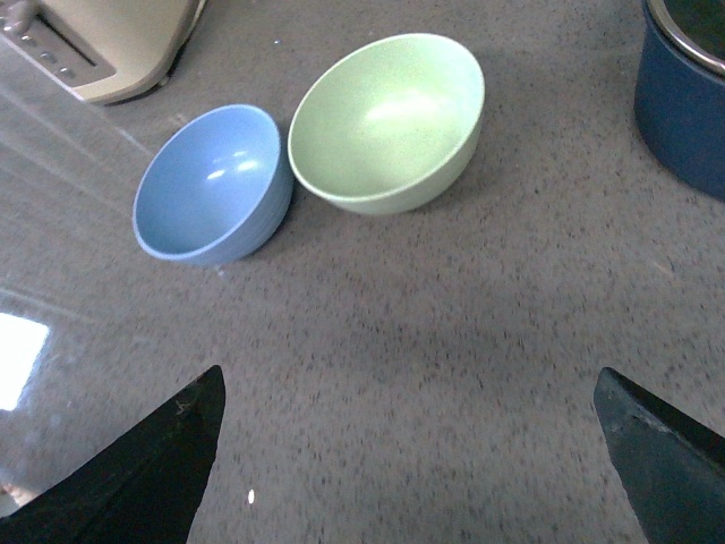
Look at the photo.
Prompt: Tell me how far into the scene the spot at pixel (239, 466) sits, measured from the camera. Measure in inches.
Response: 11.5 in

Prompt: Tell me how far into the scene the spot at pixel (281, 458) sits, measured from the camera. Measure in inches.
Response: 11.2 in

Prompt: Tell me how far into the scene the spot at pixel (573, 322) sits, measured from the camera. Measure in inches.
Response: 9.7 in

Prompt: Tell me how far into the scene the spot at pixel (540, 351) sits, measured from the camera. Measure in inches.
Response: 9.8 in

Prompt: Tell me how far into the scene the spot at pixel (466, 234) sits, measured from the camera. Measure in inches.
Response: 11.6 in

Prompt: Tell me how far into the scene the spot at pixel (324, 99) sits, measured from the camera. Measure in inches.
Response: 12.9 in

